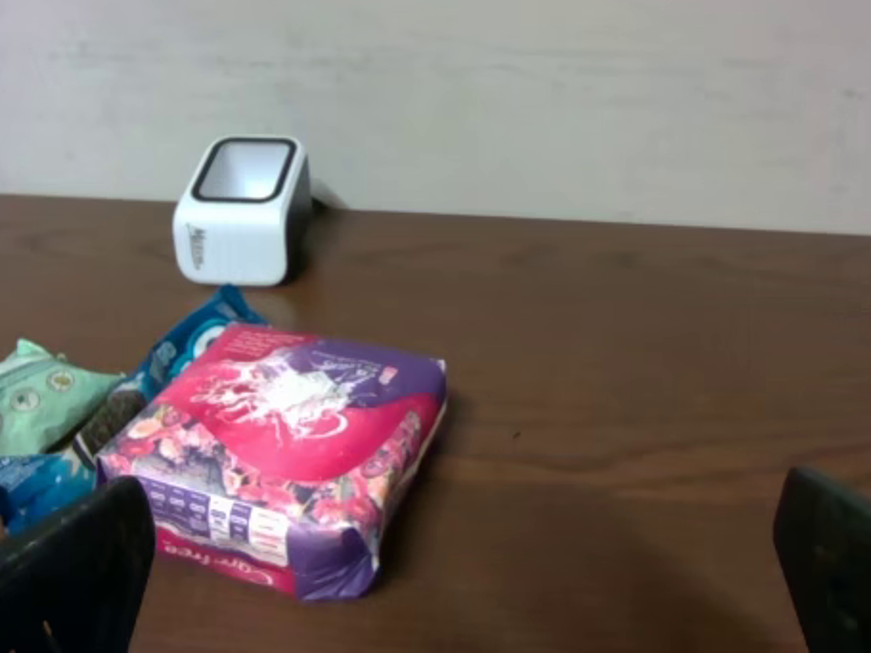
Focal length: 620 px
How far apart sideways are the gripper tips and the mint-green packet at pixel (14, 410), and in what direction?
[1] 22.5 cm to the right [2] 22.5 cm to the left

2

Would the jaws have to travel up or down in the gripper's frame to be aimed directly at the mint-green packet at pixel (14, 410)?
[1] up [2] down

2

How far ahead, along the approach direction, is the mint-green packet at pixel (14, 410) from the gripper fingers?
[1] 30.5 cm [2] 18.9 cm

2

